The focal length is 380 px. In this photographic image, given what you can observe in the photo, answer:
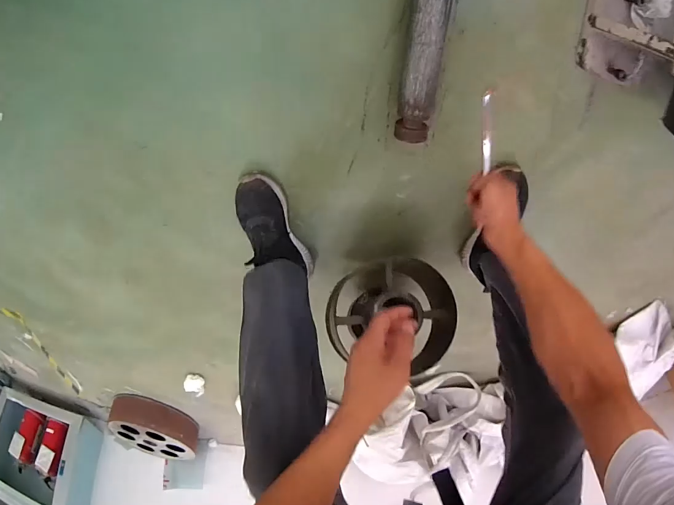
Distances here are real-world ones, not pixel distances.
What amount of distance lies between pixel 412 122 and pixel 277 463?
576mm

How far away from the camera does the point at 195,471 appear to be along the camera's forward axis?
165.5 cm

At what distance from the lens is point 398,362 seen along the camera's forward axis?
401mm

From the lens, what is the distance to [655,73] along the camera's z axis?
530 mm

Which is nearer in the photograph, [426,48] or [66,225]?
[426,48]

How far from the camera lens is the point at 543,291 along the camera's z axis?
38.8 centimetres

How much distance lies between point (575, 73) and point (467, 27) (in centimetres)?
25.5

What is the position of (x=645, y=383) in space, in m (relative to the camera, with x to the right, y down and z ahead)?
(1.704, 0.812, 1.516)

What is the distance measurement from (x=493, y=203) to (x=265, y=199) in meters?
0.43

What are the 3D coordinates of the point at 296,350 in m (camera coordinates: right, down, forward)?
(-0.065, 0.151, 0.572)

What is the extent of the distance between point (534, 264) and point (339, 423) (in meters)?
0.29

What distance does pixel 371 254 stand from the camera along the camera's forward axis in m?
0.88

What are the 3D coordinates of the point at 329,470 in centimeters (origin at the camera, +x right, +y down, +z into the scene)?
(-1.5, 23.3, 35.6)

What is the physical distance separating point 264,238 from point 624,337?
1.45m

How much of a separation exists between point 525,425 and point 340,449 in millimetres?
278

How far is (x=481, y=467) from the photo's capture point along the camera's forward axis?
1189 millimetres

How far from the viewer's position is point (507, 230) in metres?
0.47

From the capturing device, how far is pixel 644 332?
1.19 meters

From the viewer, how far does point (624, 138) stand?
690mm
